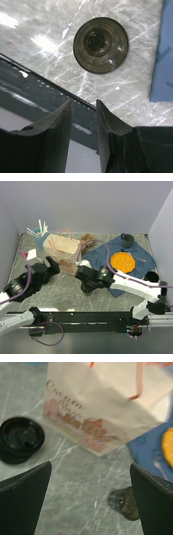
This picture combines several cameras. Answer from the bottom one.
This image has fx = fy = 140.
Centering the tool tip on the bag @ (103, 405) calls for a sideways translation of 1.8 cm right.
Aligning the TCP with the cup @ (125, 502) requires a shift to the right.
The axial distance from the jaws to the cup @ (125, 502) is 4.3 cm.
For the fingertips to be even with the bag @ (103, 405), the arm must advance 13.0 cm.
